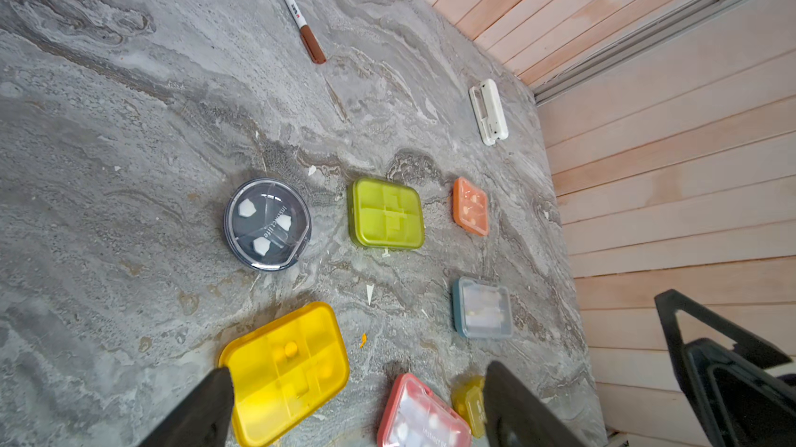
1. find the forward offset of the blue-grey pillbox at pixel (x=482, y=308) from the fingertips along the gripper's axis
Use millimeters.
Roughly 231 millimeters.
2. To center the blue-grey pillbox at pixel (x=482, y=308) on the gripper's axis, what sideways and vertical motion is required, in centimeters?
Go 15.5 centimeters to the right and 20.5 centimeters down.
